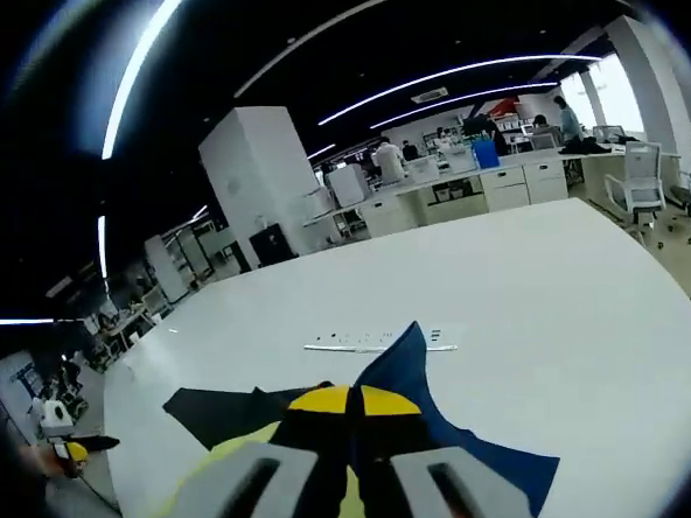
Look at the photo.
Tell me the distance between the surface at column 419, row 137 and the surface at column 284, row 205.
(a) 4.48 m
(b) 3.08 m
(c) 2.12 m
(a)
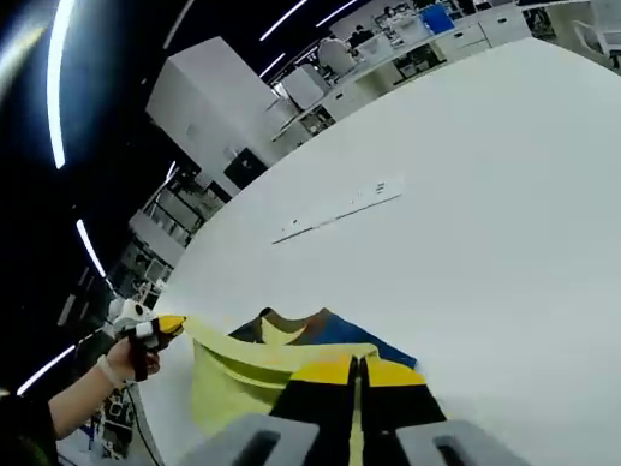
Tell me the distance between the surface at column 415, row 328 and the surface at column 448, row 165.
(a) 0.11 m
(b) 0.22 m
(b)
